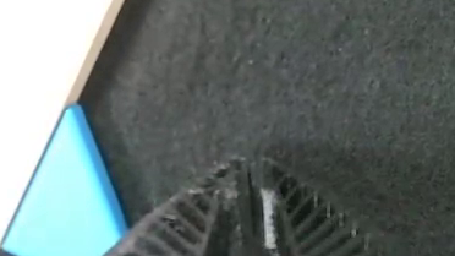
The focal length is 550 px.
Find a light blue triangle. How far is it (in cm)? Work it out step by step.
Position in the image: (66, 197)
Edges: (35, 175), (123, 216)
Size in pixels = sqrt((123 - 35)^2 + (216 - 175)^2) = 97 px
Actual size ≈ 2.1 cm
Depth = focal length * actual size / size in pixels = 550 * 2.1 / 97 = 11.9 cm
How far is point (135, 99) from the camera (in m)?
0.130
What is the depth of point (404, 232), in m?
0.137
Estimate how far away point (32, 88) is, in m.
0.120
